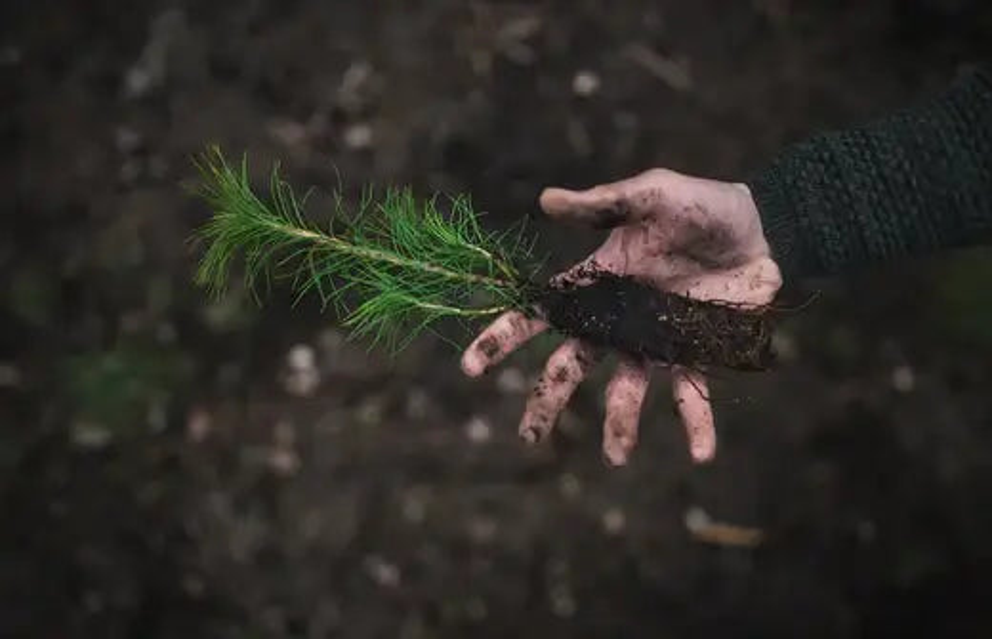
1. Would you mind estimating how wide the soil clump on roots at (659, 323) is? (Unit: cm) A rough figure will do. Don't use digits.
four centimetres
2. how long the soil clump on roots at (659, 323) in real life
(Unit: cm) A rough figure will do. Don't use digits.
twelve centimetres
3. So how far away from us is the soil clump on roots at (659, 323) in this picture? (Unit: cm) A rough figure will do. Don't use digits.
seventy-six centimetres
